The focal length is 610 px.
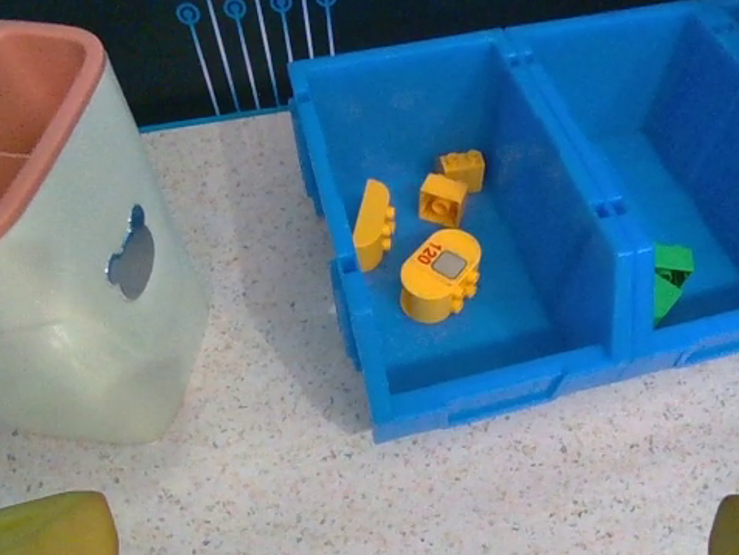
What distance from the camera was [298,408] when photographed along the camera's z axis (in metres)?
0.386

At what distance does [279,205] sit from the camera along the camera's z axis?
488 millimetres

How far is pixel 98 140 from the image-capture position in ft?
0.883

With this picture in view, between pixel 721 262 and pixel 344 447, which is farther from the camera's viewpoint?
pixel 721 262

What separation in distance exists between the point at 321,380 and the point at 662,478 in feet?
0.723

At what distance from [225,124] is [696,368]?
427 millimetres

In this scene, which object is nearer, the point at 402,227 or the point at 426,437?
the point at 426,437

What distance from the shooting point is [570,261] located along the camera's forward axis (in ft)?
1.193

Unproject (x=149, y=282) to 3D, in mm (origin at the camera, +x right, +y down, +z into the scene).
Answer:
(-118, 3, 329)

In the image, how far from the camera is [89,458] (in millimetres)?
373

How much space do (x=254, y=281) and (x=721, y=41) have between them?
37.0 centimetres

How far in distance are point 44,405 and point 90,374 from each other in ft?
0.167

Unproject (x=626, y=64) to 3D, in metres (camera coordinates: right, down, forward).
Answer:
(0.196, -0.162, 0.455)

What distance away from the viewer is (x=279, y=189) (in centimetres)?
49.7

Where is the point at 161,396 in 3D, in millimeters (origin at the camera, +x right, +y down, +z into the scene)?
(-122, 70, 359)

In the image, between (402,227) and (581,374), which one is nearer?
(581,374)

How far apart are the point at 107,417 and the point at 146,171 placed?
0.136 m

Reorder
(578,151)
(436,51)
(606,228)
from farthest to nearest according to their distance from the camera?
(436,51) > (578,151) > (606,228)

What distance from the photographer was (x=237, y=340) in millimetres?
417

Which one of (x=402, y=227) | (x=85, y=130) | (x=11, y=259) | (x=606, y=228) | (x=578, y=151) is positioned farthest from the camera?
(x=402, y=227)

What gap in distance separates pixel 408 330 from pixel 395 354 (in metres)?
0.020

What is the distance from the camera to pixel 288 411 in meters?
0.386

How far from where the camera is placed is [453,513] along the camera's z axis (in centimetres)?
34.3
